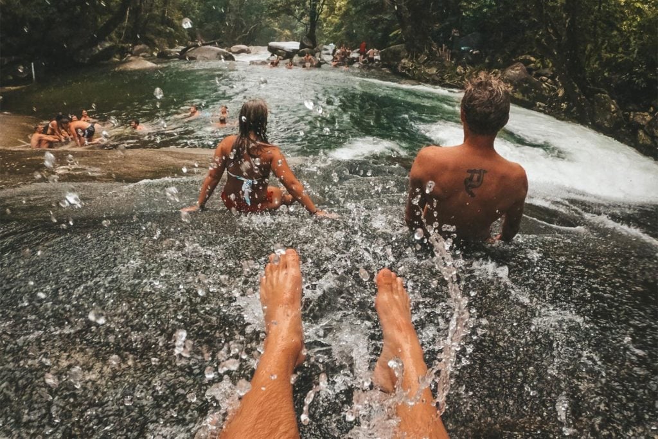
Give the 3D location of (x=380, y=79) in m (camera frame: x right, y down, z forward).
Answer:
(2.73, -7.50, 19.52)

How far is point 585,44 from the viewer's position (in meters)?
13.4

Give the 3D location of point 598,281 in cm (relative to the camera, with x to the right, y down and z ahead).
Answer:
(196, 45, 265)

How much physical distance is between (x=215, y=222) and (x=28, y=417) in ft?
6.81

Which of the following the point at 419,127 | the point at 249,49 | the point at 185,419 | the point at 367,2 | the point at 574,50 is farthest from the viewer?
the point at 249,49

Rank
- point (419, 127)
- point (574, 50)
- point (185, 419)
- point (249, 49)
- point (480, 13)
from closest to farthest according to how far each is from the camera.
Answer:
1. point (185, 419)
2. point (419, 127)
3. point (574, 50)
4. point (480, 13)
5. point (249, 49)

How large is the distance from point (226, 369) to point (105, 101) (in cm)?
1560

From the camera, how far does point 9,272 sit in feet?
8.34

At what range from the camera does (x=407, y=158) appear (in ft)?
24.7

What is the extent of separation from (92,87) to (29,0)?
307 inches

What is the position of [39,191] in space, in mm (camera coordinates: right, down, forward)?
(-3212, -314, 4047)

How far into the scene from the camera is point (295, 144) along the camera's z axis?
31.4 feet

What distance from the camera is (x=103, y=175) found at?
197 inches

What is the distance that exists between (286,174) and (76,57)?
86.5 feet

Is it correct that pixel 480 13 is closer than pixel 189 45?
Yes

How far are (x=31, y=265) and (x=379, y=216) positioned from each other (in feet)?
9.39

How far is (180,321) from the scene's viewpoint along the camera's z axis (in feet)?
7.05

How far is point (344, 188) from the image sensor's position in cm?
479

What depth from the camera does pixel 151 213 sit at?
362 centimetres

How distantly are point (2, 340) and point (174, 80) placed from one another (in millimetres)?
19284

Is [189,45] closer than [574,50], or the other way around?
[574,50]

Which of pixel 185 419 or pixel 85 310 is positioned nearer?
pixel 185 419

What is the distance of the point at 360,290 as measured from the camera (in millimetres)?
2510
